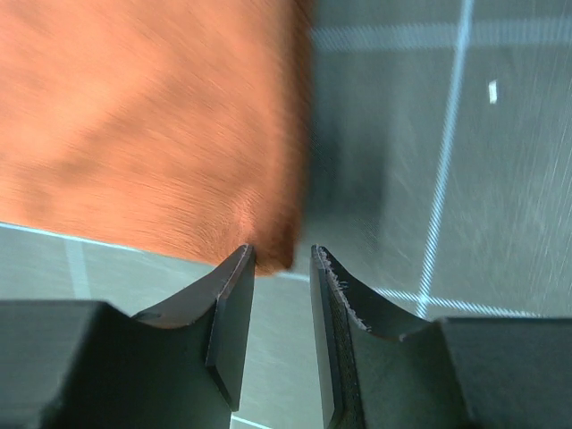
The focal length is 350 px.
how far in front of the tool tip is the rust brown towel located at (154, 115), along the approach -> 6.6 centimeters
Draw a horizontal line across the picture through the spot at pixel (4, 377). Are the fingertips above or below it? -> above
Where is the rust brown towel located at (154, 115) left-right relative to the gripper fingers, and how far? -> left 6.4 centimeters
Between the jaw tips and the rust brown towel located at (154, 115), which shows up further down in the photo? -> the jaw tips
